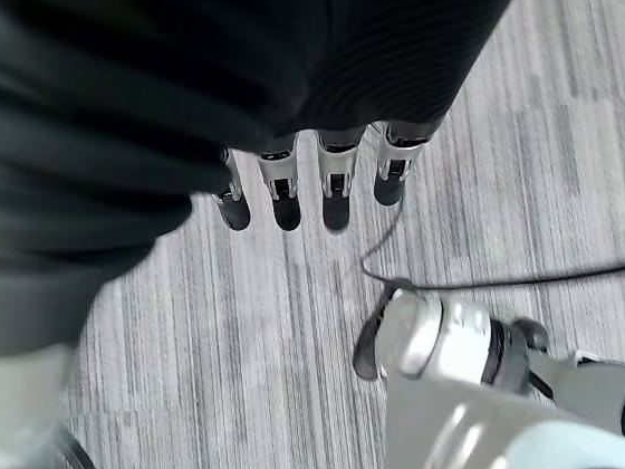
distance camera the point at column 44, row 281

Looks like 5.7 centimetres.

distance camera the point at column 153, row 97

Looks like 5.2 centimetres.

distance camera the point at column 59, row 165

Looks like 4.9 centimetres.

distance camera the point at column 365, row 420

Looks like 59.1 centimetres.

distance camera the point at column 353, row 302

Looks like 60.5 centimetres.

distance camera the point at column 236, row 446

Looks like 61.4 centimetres.

